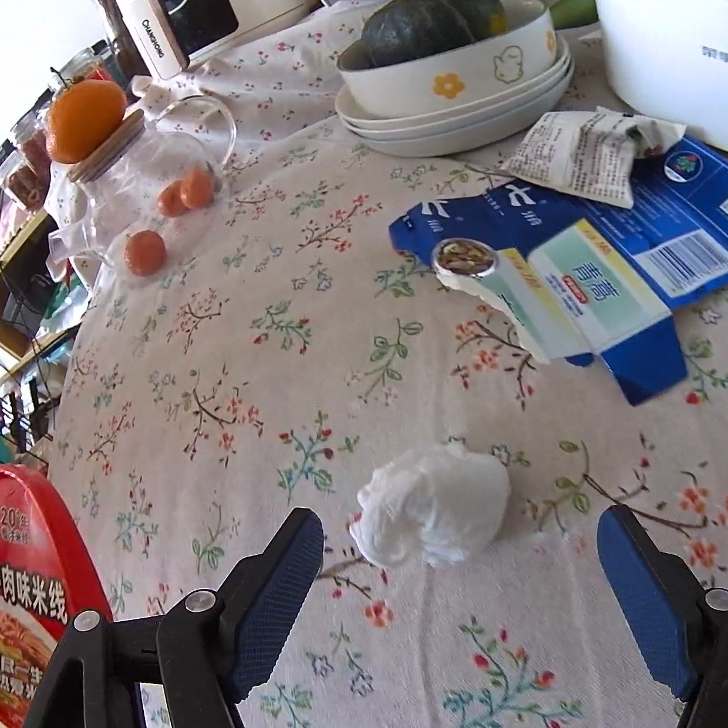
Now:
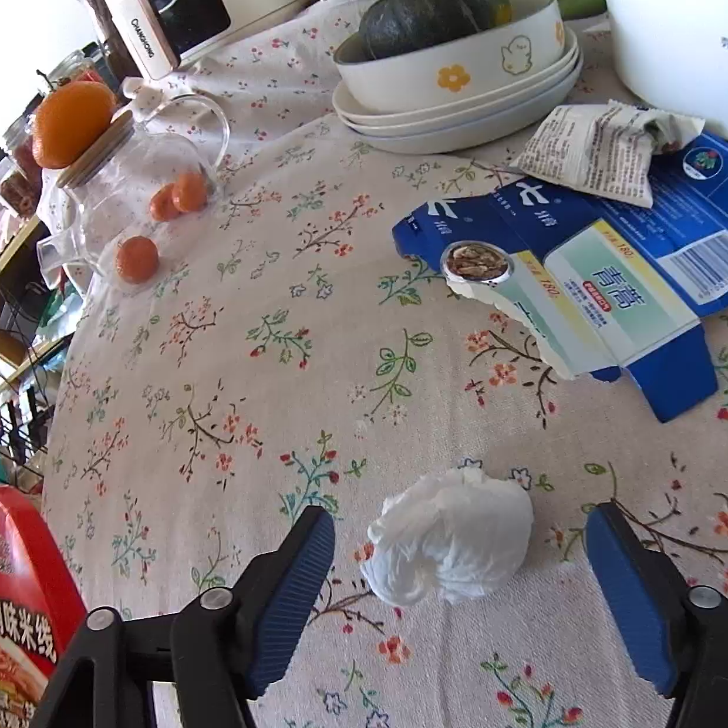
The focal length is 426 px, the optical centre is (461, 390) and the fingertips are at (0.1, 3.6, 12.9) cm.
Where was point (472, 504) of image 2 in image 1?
[452, 471]
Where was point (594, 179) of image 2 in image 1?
[578, 181]
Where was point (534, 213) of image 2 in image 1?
[521, 213]
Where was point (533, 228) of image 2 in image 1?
[519, 227]
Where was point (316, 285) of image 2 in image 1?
[316, 278]
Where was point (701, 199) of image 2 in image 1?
[680, 200]
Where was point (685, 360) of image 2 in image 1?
[656, 348]
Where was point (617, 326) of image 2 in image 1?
[592, 317]
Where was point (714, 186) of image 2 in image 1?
[692, 188]
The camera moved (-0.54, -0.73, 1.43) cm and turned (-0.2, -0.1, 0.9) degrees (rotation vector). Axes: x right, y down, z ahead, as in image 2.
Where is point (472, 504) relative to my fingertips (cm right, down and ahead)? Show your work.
In image 1: (452, 471)
Lens distortion: too large to triangulate
Depth ≈ 11.5 cm
Right of the camera = (x − centre x) × depth ÷ focal length = (472 − 461) × 11.5 ÷ 426 = 0.3 cm
Down from the camera = (y − centre y) × depth ÷ focal length = (504 − 390) × 11.5 ÷ 426 = 3.1 cm
From the fingertips = (right, down, depth) − fingertips = (0.3, 3.1, 11.5) − (0.1, 3.6, 12.9) = (0.2, -0.5, -1.4) cm
Is that point where the fingertips would close? yes
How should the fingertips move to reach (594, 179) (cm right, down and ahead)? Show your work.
In image 1: (578, 181)
Lens distortion: too large to triangulate
Depth ≈ 18.6 cm
Right of the camera ≈ 6.6 cm
Down from the camera ≈ -10.5 cm
From the fingertips = (right, down, depth) − fingertips = (6.6, -10.5, 18.6) − (0.1, 3.6, 12.9) = (6.5, -14.1, 5.7) cm
Is that point where the fingertips would close? no
